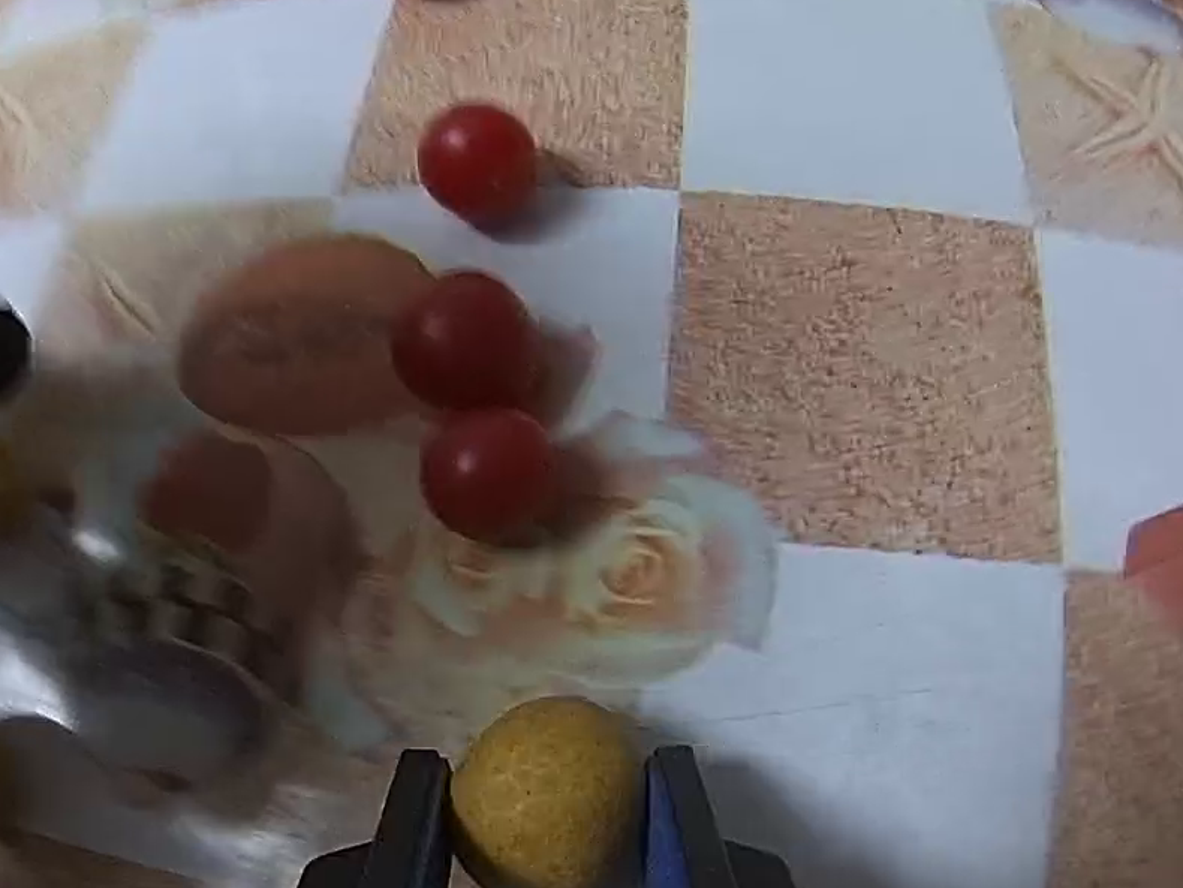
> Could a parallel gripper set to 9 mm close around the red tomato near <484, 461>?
no
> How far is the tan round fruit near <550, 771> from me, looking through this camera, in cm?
10.9 cm
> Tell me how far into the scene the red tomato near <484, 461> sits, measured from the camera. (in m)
0.130 m
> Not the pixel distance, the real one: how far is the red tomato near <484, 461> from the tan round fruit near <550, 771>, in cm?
4.5 cm
